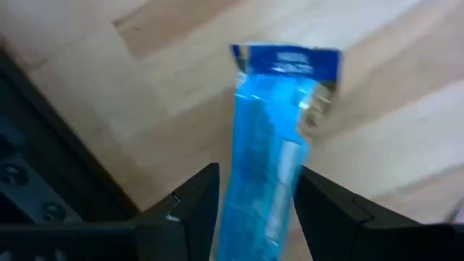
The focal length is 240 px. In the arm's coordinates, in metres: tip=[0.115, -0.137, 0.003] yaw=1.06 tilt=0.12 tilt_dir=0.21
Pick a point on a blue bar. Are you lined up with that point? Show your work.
Blue bar: pixel (272, 155)
Where the gripper would land: (255, 173)
Error right in the picture ≈ 0.004 m
Error up in the picture ≈ 0.017 m
Picture right, in the arm's axes = (cos(yaw), sin(yaw)) = (cos(1.06), sin(1.06)) = (0.489, 0.872)
Picture up, in the arm's axes = (-sin(yaw), cos(yaw)) = (-0.872, 0.489)
Move = error right × picture right + error up × picture up = 0.004 × (0.489, 0.872) + 0.017 × (-0.872, 0.489) = (-0.013, 0.012) m
Target = tip + move = (0.115, -0.137) + (-0.013, 0.012) = (0.102, -0.125) m
Length of the move = √((-0.013)² + 0.012²) = 0.018 m
Lined up (within 0.02 m)? 0.018 < 0.02, so yes
